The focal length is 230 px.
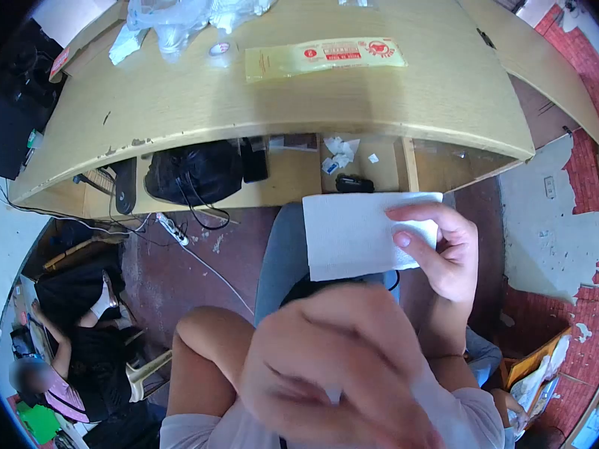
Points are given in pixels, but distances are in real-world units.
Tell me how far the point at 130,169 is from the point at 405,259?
3.160 feet

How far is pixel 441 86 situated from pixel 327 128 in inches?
6.62

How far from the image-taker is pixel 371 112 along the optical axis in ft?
0.716

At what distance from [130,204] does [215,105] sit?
0.744m

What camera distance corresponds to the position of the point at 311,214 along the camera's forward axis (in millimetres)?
197

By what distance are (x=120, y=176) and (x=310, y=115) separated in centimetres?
88.2

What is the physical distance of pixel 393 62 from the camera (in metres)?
0.214

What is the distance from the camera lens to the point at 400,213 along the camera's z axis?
0.578 ft

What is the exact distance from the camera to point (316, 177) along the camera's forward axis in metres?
0.695

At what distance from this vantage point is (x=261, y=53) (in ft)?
0.725

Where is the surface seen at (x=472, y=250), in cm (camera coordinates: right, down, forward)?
(16.0, 2.3, 16.8)

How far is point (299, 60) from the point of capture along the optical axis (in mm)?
218

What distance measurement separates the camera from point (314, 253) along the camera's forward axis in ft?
0.670

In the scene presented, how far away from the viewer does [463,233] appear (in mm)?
166

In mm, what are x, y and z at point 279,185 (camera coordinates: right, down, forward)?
(-62, -122, 710)

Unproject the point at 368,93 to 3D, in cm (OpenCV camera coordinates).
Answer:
(7.4, -14.7, 21.7)
